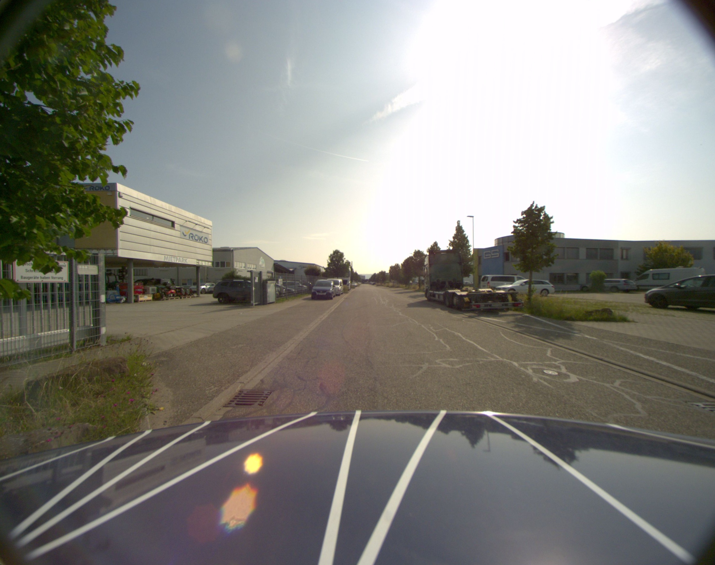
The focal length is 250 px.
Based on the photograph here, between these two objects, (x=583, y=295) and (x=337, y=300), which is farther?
(x=583, y=295)

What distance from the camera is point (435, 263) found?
61.1 feet

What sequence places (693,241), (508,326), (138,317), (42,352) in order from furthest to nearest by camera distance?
(693,241), (138,317), (508,326), (42,352)

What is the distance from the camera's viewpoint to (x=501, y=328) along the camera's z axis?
8.79 m

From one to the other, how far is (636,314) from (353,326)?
12.3 m

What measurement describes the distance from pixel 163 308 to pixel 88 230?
1712cm

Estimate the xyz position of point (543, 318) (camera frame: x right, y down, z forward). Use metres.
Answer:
(7.64, 1.36, 10.39)

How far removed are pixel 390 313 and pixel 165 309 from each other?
13.3m

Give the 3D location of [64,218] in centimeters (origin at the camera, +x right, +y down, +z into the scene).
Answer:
(-201, -46, 171)

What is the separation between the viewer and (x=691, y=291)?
36.8ft

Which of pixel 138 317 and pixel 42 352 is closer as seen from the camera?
pixel 42 352

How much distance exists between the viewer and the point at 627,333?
7482mm

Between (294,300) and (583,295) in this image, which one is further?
(583,295)

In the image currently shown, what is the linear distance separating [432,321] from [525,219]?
701cm

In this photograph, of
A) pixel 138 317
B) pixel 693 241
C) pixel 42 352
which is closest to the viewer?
pixel 42 352

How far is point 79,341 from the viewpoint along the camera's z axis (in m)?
5.53

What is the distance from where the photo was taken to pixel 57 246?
186 cm

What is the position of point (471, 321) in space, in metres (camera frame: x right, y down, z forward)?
(4.83, 1.53, 10.75)

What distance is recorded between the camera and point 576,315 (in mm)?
9443

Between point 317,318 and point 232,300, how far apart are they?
10.2 m

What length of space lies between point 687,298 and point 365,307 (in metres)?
15.1

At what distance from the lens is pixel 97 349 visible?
577 cm

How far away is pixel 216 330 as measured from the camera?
848cm
